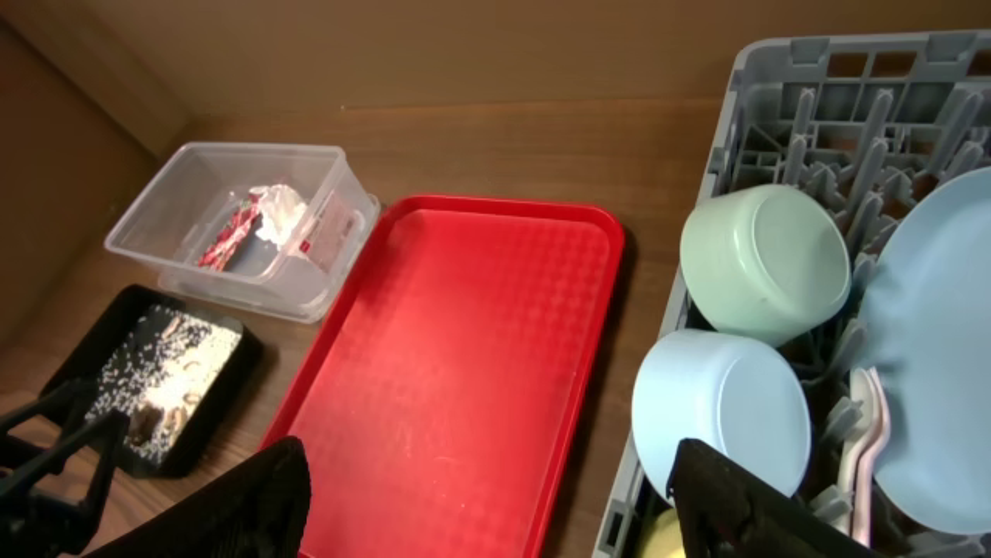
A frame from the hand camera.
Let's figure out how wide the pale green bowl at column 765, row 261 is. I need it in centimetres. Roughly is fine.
~11 centimetres

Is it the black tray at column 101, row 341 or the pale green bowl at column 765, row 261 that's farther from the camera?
the black tray

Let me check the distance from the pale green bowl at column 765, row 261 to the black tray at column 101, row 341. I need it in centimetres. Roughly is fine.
~78 centimetres

